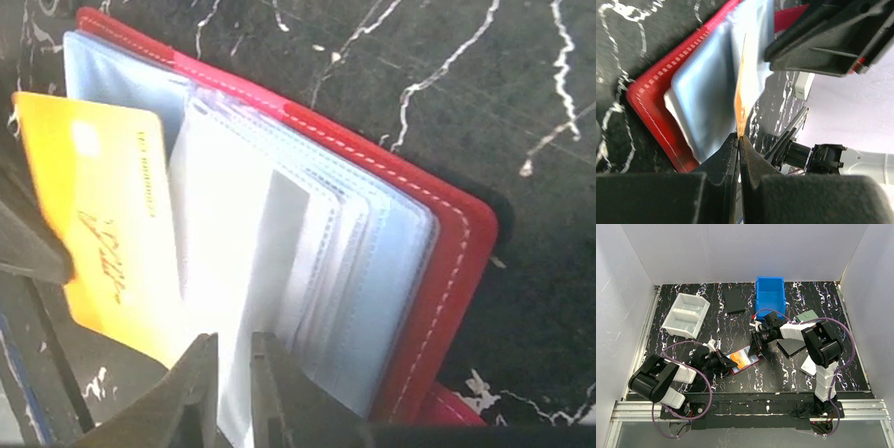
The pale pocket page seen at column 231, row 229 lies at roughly 5.8 inches from the camera.
